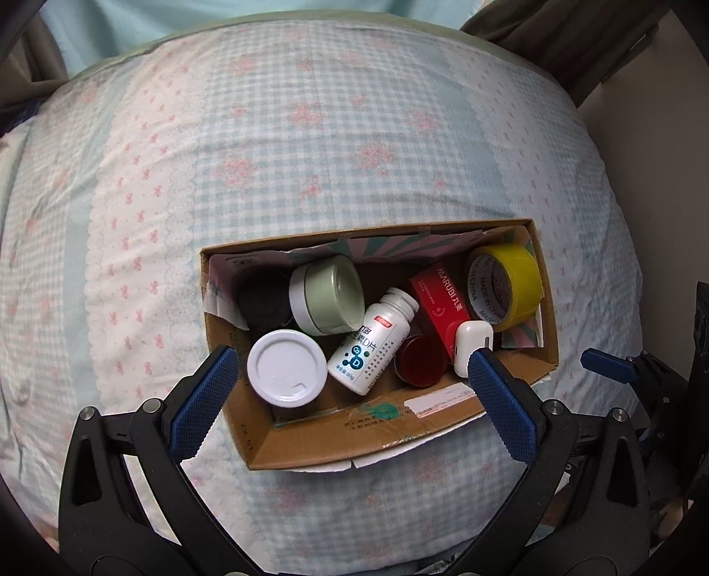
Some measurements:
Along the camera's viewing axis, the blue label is 24.1cm out.
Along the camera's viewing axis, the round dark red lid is 25.5cm out.
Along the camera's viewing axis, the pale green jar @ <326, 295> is 21.5cm out.
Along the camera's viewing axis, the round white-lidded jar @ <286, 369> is 21.5cm out.
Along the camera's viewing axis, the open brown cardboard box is 19.5cm out.
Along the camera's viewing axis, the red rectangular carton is 26.7cm out.
